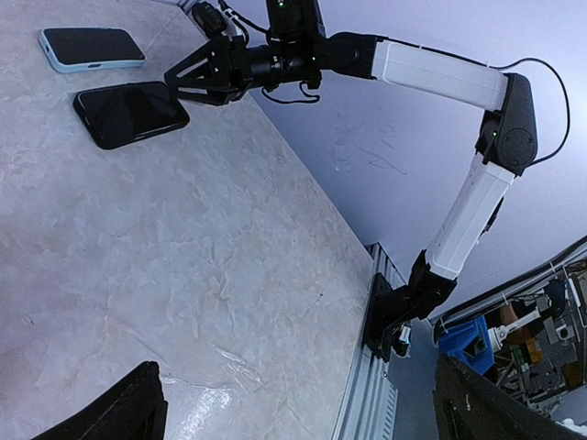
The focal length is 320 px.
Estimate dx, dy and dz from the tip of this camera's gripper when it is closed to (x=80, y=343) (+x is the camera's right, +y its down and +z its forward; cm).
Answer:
(-15.0, 3.5, 8.6)

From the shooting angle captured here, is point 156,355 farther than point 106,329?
Yes

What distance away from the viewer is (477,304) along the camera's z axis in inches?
28.12

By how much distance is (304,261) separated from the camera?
46.4 centimetres

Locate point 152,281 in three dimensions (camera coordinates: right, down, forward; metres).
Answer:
(-0.121, 0.052, 0.256)

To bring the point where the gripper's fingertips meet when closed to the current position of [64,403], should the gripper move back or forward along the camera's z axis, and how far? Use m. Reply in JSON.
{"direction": "forward", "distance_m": 0.054}

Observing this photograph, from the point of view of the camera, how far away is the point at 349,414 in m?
0.359

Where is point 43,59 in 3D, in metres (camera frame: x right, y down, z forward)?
(-0.273, -0.176, 0.247)

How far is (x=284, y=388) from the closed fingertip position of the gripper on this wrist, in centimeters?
24.7

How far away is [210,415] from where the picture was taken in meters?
0.229

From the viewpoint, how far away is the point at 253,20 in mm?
623

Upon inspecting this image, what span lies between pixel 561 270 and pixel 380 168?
52.8 centimetres

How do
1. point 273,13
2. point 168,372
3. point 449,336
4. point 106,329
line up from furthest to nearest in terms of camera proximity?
1. point 449,336
2. point 273,13
3. point 168,372
4. point 106,329

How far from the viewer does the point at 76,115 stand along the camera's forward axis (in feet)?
0.862

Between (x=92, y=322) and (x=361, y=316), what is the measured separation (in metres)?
0.417

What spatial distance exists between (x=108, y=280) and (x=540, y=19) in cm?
80.9

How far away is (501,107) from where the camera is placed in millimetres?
332

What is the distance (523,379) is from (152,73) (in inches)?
166.73

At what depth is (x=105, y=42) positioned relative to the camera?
32.4cm

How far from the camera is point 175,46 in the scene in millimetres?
479

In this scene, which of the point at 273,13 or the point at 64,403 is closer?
the point at 64,403

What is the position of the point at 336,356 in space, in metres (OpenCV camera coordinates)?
(0.056, 0.181, 0.405)

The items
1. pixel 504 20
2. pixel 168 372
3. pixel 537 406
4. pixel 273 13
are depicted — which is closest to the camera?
pixel 168 372

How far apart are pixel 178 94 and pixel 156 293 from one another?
0.253 meters

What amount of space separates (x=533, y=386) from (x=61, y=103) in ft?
14.001

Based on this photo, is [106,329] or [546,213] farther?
[546,213]

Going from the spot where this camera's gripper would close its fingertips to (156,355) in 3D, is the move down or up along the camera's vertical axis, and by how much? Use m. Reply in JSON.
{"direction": "down", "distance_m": 0.055}
